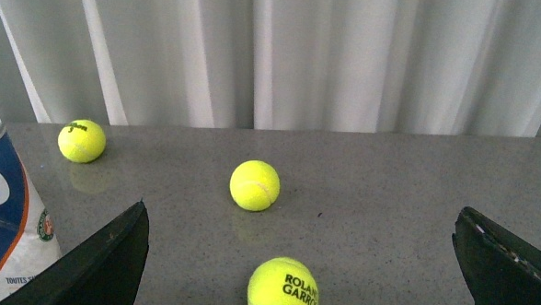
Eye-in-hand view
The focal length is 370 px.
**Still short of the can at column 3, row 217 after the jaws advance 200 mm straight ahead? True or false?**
False

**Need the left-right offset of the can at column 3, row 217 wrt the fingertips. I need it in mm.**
194 mm to the left.

